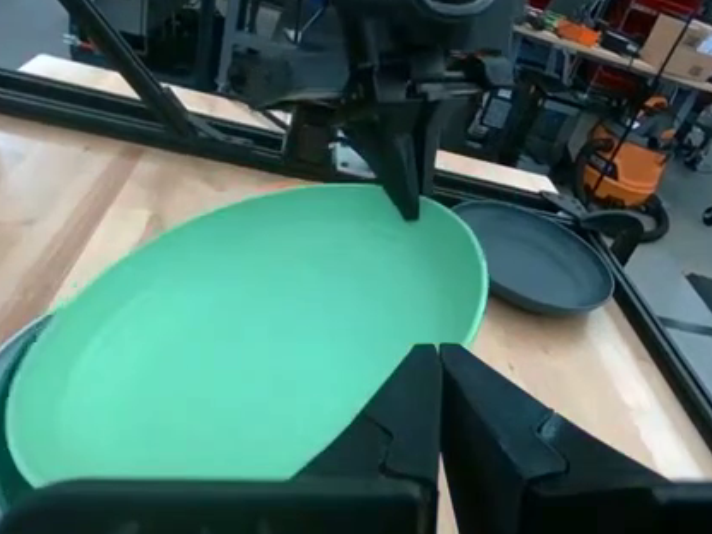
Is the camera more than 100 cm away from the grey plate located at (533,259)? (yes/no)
no
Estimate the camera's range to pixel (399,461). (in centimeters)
approximately 6.1 cm
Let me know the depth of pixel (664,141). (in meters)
approximately 2.822 m
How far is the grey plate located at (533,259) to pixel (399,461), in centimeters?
approximately 58.4 cm
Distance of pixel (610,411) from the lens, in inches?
approximately 17.9 in
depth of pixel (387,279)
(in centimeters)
approximately 31.8 cm
